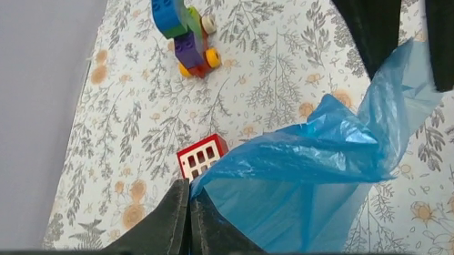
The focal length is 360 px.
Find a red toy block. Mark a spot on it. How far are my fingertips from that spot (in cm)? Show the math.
Where the fingertips would meet: pixel (189, 190), depth ≈ 14.9 cm
Red toy block: pixel (196, 158), depth ≈ 47.7 cm
Forward = object depth - fingertip depth = 47.7 - 14.9 = 32.8 cm
Right of the fingertips ≈ 0.7 cm
Down from the fingertips ≈ -0.4 cm
Straight-line distance = sqrt(forward^2 + right^2 + down^2) = sqrt(32.8^2 + 0.7^2 + (-0.4)^2) = 32.8 cm
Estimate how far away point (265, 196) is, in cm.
15.7
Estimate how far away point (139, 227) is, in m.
0.094
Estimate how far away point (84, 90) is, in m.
0.683
